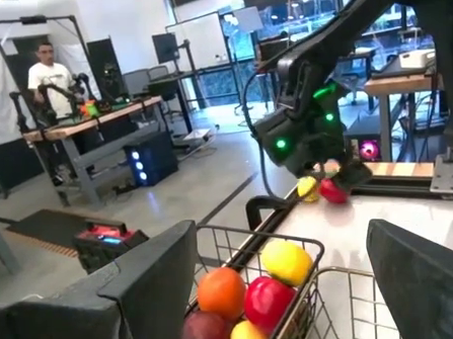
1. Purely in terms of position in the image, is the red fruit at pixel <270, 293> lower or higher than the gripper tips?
lower
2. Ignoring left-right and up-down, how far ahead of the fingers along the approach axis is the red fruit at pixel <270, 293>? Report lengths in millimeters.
227
